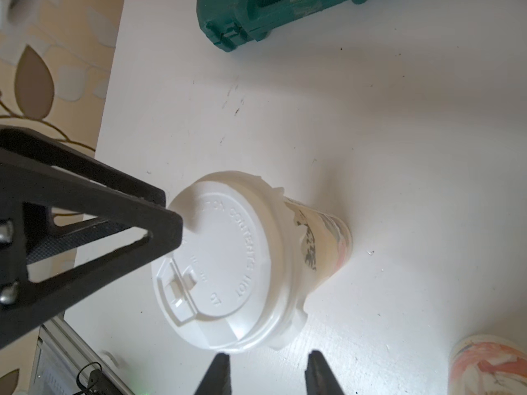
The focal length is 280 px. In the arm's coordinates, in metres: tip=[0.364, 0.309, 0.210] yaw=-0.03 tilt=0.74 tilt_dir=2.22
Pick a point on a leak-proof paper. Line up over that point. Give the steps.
Leak-proof paper: pixel (290, 328)
Where the gripper would land: (367, 285)
Error right in the image ≈ -0.013 m
Error up in the image ≈ -0.001 m
Image right, in the arm's axes = (cos(yaw), sin(yaw)) = (cos(-0.03), sin(-0.03)) = (1.000, -0.030)
Image up, in the arm's axes = (-sin(yaw), cos(yaw)) = (0.030, 1.000)
Move = error right · image right + error up · image up = -0.013 · (1.000, -0.030) + (-0.001) · (0.030, 1.000) = (-0.013, -0.001) m
New position = tip + move = (0.364, 0.309) + (-0.013, -0.001) = (0.351, 0.308) m
Distance to move = √((-0.013)² + (-0.001)²) = 0.013 m
Lined up to begin with (within 0.02 m)? 0.013 < 0.02, so yes
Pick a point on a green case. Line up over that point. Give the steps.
Green case: pixel (288, 0)
Where the gripper would land: (367, 285)
Error right in the image ≈ -0.067 m
Error up in the image ≈ 0.274 m
Image right, in the arm's axes = (cos(yaw), sin(yaw)) = (cos(-0.03), sin(-0.03)) = (1.000, -0.030)
Image up, in the arm's axes = (-sin(yaw), cos(yaw)) = (0.030, 1.000)
Move = error right · image right + error up · image up = -0.067 · (1.000, -0.030) + 0.274 · (0.030, 1.000) = (-0.059, 0.276) m
New position = tip + move = (0.364, 0.309) + (-0.059, 0.276) = (0.305, 0.585) m
Distance to move = √((-0.059)² + 0.276²) = 0.282 m
Lined up to begin with (within 0.02 m)? 0.282 ≥ 0.02, so no
